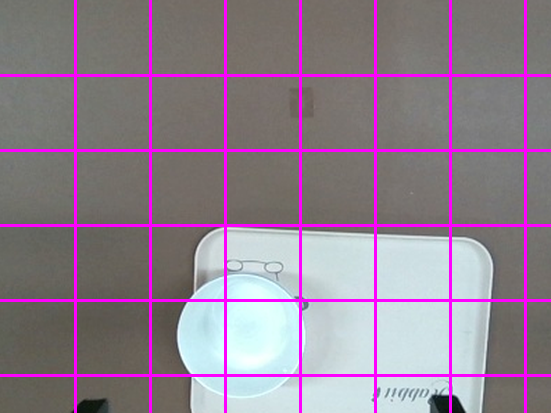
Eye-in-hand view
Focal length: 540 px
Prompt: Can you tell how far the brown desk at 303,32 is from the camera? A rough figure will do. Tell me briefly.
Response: Depth: 54 cm.

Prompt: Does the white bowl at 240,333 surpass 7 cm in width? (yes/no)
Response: yes

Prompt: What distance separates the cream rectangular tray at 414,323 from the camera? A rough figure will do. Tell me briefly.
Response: 56 cm.

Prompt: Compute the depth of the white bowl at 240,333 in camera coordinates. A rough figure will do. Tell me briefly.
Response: The depth is 54 cm.

